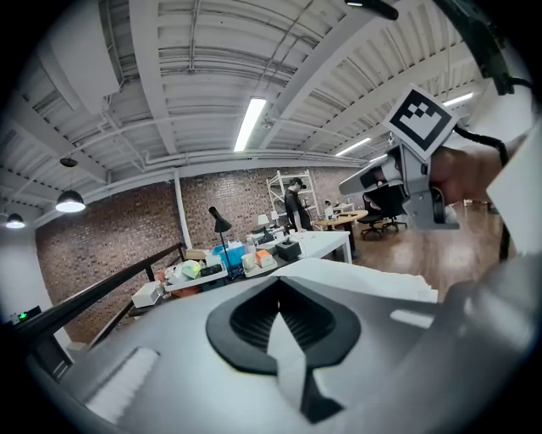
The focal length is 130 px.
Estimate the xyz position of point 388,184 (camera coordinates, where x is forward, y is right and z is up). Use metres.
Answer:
(0.133, 0.148, 0.039)

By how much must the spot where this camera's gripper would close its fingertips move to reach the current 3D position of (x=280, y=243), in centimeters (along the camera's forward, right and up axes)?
(91.9, 4.2, -18.5)

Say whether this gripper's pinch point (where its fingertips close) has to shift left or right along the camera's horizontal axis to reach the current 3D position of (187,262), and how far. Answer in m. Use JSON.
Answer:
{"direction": "left", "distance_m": 0.553}

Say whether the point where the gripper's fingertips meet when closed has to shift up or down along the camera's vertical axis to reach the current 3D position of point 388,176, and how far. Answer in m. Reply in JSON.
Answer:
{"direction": "up", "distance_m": 0.101}

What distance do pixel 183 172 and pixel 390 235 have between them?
482.6cm

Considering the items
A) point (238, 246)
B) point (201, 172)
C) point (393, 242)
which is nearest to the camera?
point (238, 246)

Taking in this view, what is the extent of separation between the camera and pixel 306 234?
147.9 cm

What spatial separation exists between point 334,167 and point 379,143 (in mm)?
2107

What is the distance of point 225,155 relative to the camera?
2.56 m

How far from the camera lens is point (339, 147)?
166.05 inches

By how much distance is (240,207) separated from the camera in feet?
9.81

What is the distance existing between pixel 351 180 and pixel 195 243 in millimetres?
2997

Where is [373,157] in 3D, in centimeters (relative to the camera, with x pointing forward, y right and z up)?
(476.1, 457.0, 263.9)

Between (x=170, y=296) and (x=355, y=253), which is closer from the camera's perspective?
(x=170, y=296)

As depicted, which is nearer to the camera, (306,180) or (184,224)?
(184,224)

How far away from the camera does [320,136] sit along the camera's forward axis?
307.1 centimetres

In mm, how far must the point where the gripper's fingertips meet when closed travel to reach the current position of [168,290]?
811

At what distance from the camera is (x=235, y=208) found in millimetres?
2935

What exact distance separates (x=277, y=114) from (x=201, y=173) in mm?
2048

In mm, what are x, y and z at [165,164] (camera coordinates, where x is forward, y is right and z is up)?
(2023, -2185, 995)

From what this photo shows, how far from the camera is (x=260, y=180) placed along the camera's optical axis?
10.853ft

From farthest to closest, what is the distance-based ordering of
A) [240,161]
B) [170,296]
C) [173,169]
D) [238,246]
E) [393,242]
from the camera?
[240,161] > [173,169] > [393,242] > [238,246] > [170,296]

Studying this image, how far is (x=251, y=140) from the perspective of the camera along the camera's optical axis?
2886 millimetres

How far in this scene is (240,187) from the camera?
3.05m

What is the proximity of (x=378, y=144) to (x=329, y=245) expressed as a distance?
545.8 centimetres

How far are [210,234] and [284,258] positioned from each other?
88.21 inches
